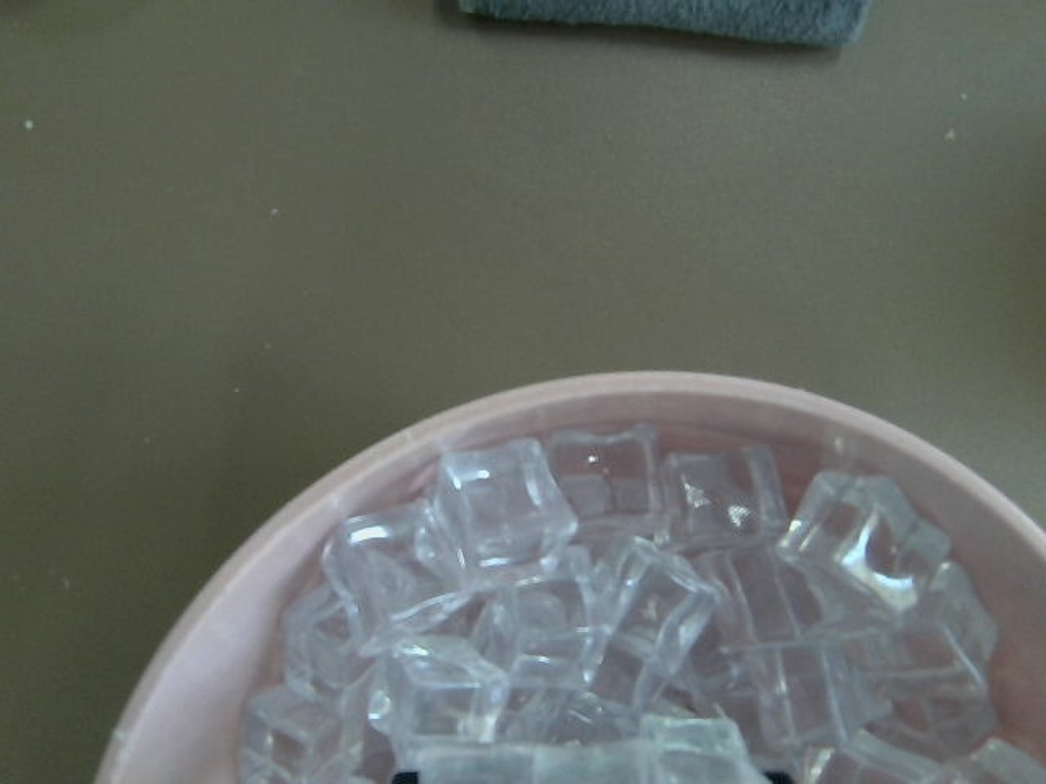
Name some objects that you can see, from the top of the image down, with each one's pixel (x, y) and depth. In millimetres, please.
- clear plastic ice cube: [610, 481], 165 mm
- clear plastic ice cube: [733, 497], 162 mm
- clear plastic ice cube: [502, 515], 159 mm
- clear plastic ice cube: [865, 528], 153 mm
- clear plastic ice cube: [373, 564], 157 mm
- clear plastic ice cube: [770, 596], 163 mm
- clear plastic ice cube: [661, 606], 166 mm
- clear plastic ice cube: [548, 631], 163 mm
- clear plastic ice cube: [322, 659], 163 mm
- clear plastic ice cube: [430, 690], 162 mm
- clear plastic ice cube: [809, 694], 166 mm
- clear plastic ice cube: [571, 717], 168 mm
- pink bowl: [180, 724], 139 mm
- clear plastic ice cube: [934, 727], 165 mm
- clear plastic ice cube: [290, 737], 165 mm
- clear plastic ice cube: [682, 750], 140 mm

